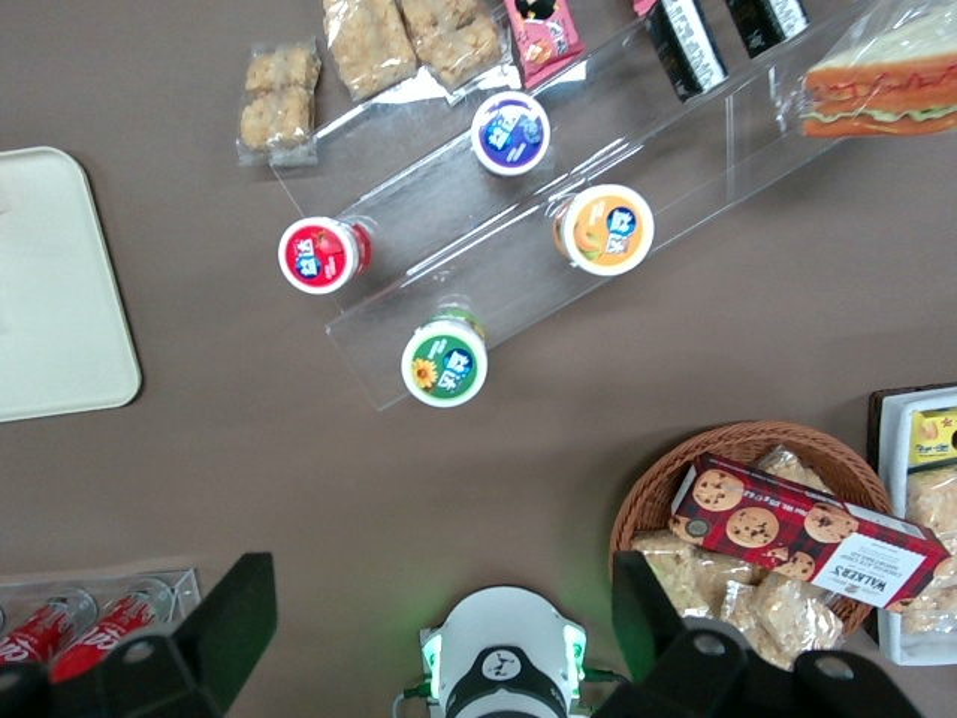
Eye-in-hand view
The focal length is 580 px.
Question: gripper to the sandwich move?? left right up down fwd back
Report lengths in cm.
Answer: 25.6 centimeters right, then 19.5 centimeters up, then 22.4 centimeters forward

